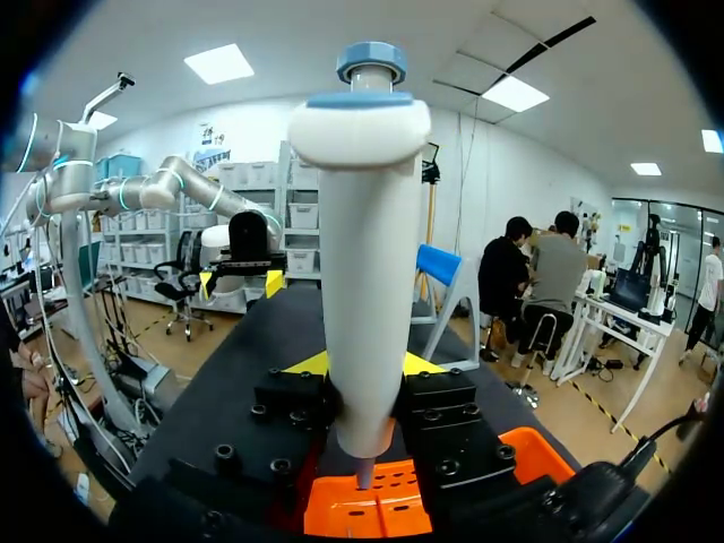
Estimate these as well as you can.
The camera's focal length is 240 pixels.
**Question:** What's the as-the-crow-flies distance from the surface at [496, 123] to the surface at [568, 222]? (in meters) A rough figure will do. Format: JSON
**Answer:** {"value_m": 2.2}

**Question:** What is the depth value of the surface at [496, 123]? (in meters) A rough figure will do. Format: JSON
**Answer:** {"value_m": 2.6}

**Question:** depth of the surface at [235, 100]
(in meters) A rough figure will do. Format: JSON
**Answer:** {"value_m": 2.2}

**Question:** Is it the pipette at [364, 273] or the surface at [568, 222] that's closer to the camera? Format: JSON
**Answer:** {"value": "pipette at [364, 273]"}

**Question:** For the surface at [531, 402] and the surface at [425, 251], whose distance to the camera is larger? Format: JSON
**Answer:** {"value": "surface at [531, 402]"}

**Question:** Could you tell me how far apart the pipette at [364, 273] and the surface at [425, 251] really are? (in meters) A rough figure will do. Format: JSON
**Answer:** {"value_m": 0.6}

